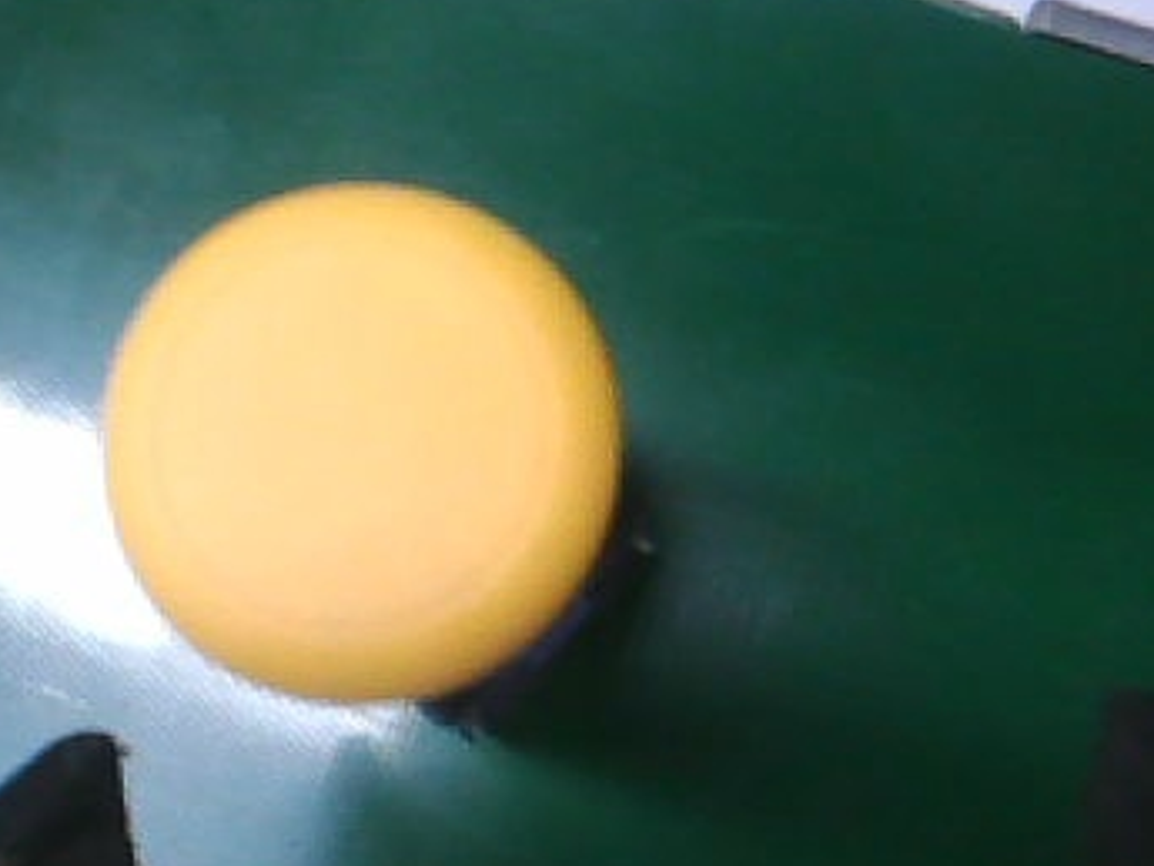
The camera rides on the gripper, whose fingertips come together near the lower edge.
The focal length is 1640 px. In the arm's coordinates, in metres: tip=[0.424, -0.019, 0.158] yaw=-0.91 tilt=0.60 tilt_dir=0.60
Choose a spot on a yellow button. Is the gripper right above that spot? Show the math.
Yellow button: pixel (362, 399)
Spot straight below the gripper: (612, 829)
Error right in the picture: about -0.018 m
Error up in the picture: about 0.029 m
Picture right, in the arm's axes = (cos(yaw), sin(yaw)) = (cos(-0.91), sin(-0.91)) = (0.614, -0.790)
Picture up, in the arm's axes = (-sin(yaw), cos(yaw)) = (0.790, 0.614)
Move = error right * picture right + error up * picture up = -0.018 * (0.614, -0.790) + 0.029 * (0.790, 0.614) = (0.012, 0.032) m
New position = tip + move = (0.424, -0.019) + (0.012, 0.032) = (0.436, 0.013) m
Length of the move = sqrt(0.012^2 + 0.032^2) = 0.034 m
Lined up (within 0.02 m)? 0.034 >= 0.02, so no
